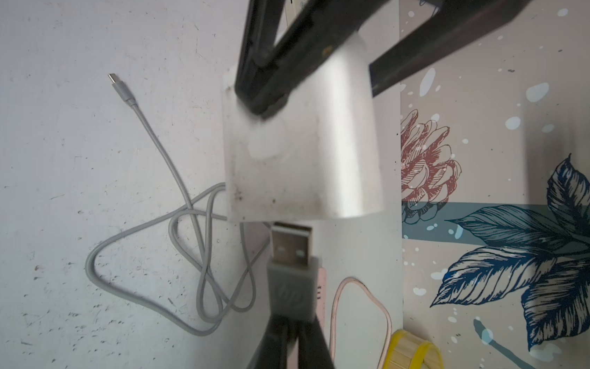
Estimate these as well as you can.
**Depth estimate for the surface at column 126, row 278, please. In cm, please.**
20.7

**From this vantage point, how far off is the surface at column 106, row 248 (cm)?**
19.8

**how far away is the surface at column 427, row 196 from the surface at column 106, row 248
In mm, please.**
613

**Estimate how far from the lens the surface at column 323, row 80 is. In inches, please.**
2.6

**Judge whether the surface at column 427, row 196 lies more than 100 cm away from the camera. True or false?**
false

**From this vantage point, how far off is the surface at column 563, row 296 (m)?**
0.427

